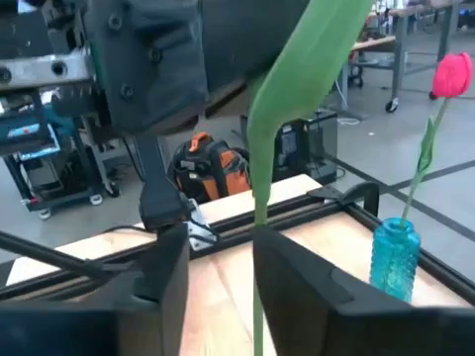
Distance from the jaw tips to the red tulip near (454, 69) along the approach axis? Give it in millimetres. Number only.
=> 265
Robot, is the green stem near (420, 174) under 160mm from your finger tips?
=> nope
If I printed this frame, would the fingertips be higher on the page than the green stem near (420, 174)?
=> nope
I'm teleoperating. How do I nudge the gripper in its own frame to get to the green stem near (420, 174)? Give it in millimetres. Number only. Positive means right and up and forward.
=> (265, -73, 266)
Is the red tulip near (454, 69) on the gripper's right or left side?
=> right
